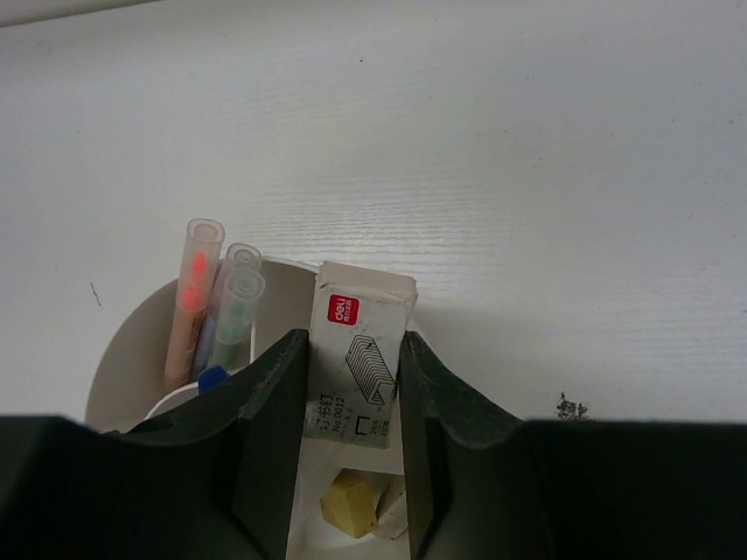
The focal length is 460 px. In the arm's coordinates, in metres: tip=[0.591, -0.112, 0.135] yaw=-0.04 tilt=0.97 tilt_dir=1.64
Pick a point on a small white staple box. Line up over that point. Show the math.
Small white staple box: at (364, 305)
Where the gripper would land: (352, 339)
Offset right in the image ≈ 0.007 m
Offset up in the image ≈ 0.010 m
Image right, in the arm's axes = (cos(yaw), sin(yaw)) = (cos(-0.04), sin(-0.04)) = (0.999, -0.040)
Image up, in the arm's axes = (-sin(yaw), cos(yaw)) = (0.040, 0.999)
Move = offset right × image right + offset up × image up = 0.007 × (0.999, -0.040) + 0.010 × (0.040, 0.999) = (0.007, 0.010) m
Goal = tip + move = (0.591, -0.112) + (0.007, 0.010) = (0.598, -0.102) m
Length of the move = √(0.007² + 0.010²) = 0.012 m
Lined up before moving (within 0.02 m)? 0.012 < 0.02, so yes
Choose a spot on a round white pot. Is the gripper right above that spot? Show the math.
Round white pot: at (126, 341)
Where the gripper would land: (352, 339)
Offset right in the image ≈ -0.098 m
Offset up in the image ≈ -0.003 m
Image right, in the arm's axes = (cos(yaw), sin(yaw)) = (cos(-0.04), sin(-0.04)) = (0.999, -0.040)
Image up, in the arm's axes = (-sin(yaw), cos(yaw)) = (0.040, 0.999)
Move = offset right × image right + offset up × image up = -0.098 × (0.999, -0.040) + (-0.003) × (0.040, 0.999) = (-0.098, 0.001) m
Goal = tip + move = (0.591, -0.112) + (-0.098, 0.001) = (0.493, -0.111) m
Length of the move = √((-0.098)² + 0.001²) = 0.098 m
Lined up (within 0.02 m)? 0.098 ≥ 0.02, so no
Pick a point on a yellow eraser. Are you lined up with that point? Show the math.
Yellow eraser: at (350, 504)
Where the gripper would land: (352, 339)
Offset right in the image ≈ -0.012 m
Offset up in the image ≈ -0.077 m
Image right, in the arm's axes = (cos(yaw), sin(yaw)) = (cos(-0.04), sin(-0.04)) = (0.999, -0.040)
Image up, in the arm's axes = (-sin(yaw), cos(yaw)) = (0.040, 0.999)
Move = offset right × image right + offset up × image up = -0.012 × (0.999, -0.040) + (-0.077) × (0.040, 0.999) = (-0.015, -0.076) m
Goal = tip + move = (0.591, -0.112) + (-0.015, -0.076) = (0.576, -0.188) m
Length of the move = √((-0.015)² + (-0.076)²) = 0.077 m
Lined up (within 0.02 m)? 0.077 ≥ 0.02, so no
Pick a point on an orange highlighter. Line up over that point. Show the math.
Orange highlighter: at (193, 292)
Where the gripper would land: (352, 339)
Offset right in the image ≈ -0.067 m
Offset up in the image ≈ 0.016 m
Image right, in the arm's axes = (cos(yaw), sin(yaw)) = (cos(-0.04), sin(-0.04)) = (0.999, -0.040)
Image up, in the arm's axes = (-sin(yaw), cos(yaw)) = (0.040, 0.999)
Move = offset right × image right + offset up × image up = -0.067 × (0.999, -0.040) + 0.016 × (0.040, 0.999) = (-0.066, 0.019) m
Goal = tip + move = (0.591, -0.112) + (-0.066, 0.019) = (0.525, -0.093) m
Length of the move = √((-0.066)² + 0.019²) = 0.069 m
Lined up before moving (within 0.02 m)? 0.069 ≥ 0.02, so no
